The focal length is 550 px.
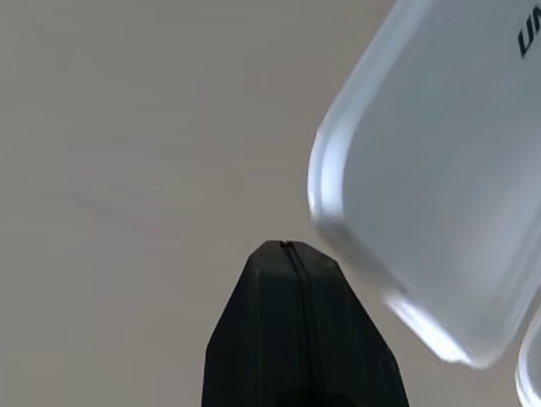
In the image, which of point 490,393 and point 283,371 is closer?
point 283,371

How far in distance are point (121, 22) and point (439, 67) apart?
0.244 m

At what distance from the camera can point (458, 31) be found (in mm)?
118

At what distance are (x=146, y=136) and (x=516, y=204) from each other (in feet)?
0.575

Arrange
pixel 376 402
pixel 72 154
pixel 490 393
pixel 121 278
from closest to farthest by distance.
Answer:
pixel 376 402 < pixel 490 393 < pixel 121 278 < pixel 72 154

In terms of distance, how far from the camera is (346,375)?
0.243ft

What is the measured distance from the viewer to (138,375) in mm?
196

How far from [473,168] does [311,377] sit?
0.070 meters

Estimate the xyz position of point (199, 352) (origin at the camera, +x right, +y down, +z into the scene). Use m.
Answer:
(-0.025, 0.053, 0.191)

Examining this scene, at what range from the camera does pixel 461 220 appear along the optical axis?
122mm

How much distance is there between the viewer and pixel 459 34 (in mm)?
118

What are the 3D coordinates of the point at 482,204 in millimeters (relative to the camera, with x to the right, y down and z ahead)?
(47, 0, 125)

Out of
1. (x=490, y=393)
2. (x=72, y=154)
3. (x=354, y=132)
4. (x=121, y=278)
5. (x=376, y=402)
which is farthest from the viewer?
(x=72, y=154)

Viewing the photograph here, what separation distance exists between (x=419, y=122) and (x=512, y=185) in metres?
0.034

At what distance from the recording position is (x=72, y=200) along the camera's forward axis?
0.845 feet

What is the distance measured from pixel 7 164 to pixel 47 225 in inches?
2.42

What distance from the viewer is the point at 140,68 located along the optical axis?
0.287m

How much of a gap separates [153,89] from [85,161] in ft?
0.161

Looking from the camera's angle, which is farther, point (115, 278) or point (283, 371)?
point (115, 278)

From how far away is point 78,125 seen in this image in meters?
0.284

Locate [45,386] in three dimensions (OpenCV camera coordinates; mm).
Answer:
(-90, 73, 210)

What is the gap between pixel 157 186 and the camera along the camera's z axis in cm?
24.0

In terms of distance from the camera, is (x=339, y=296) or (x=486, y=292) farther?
(x=486, y=292)
